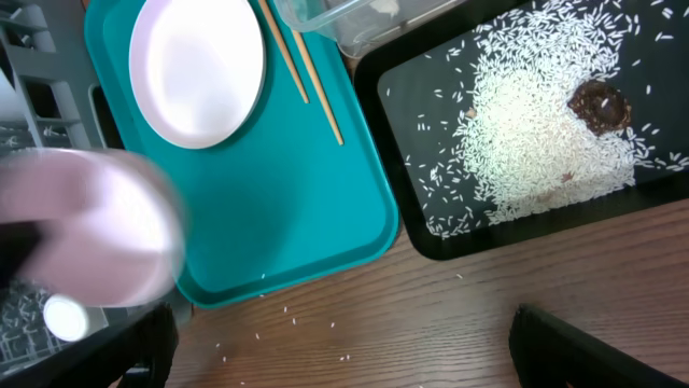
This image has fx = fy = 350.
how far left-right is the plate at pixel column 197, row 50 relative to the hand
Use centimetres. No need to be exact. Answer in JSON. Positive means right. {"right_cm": -16}
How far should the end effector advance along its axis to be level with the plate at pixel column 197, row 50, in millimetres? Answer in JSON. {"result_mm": 349}
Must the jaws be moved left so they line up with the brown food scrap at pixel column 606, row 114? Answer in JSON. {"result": false}
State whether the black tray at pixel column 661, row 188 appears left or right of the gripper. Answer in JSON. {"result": "right"}
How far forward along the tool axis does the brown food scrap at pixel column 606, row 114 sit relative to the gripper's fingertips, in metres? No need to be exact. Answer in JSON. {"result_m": 0.20}
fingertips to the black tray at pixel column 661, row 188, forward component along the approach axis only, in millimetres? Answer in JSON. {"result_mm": 165}
